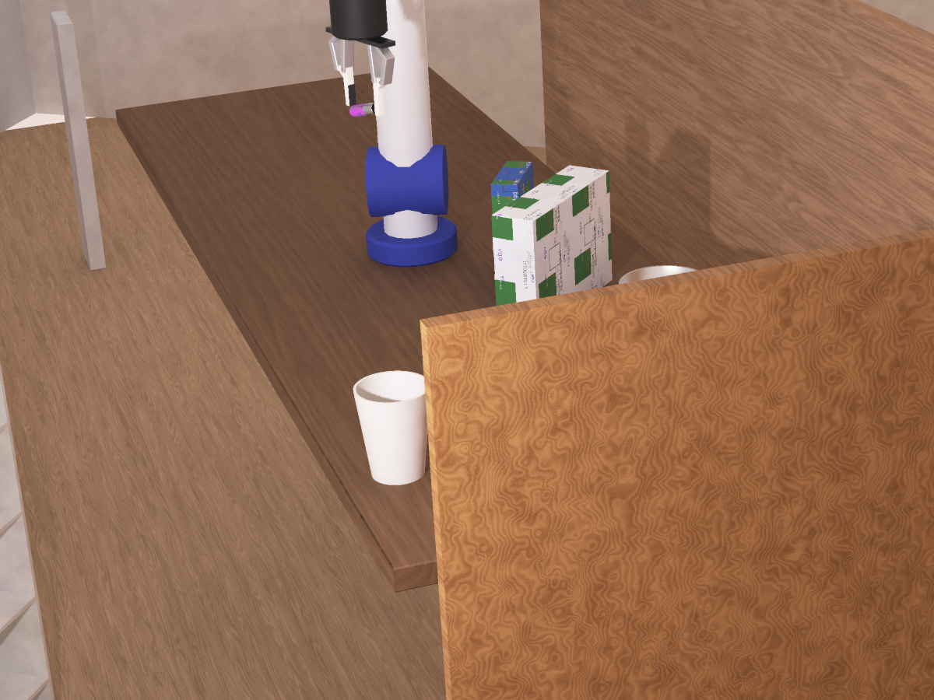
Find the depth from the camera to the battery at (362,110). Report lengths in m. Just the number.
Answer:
2.47
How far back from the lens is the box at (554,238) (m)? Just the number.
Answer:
2.69
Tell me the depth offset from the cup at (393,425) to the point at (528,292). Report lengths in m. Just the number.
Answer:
0.39
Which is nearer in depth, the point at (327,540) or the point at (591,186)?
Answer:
point at (591,186)
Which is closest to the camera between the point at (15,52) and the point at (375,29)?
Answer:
point at (375,29)
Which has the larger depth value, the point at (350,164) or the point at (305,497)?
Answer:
point at (305,497)
